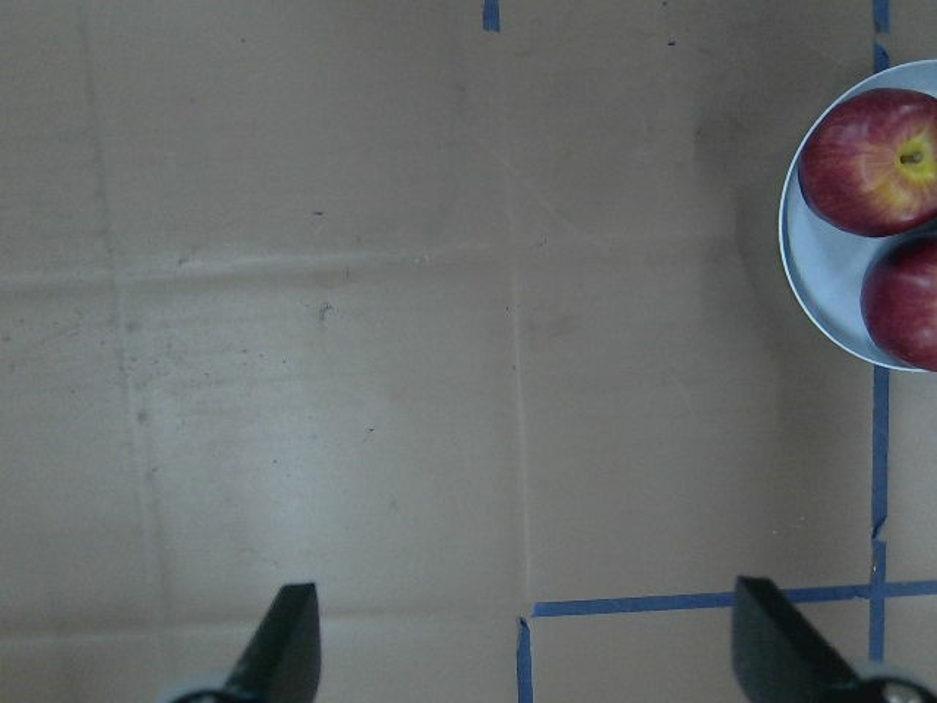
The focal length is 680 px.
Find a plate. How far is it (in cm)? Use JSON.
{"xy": [827, 259], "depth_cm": 41.7}
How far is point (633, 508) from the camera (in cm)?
44.4
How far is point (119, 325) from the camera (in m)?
0.436
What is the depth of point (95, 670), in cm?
45.9
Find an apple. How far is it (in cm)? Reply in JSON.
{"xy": [867, 169], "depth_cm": 35.1}
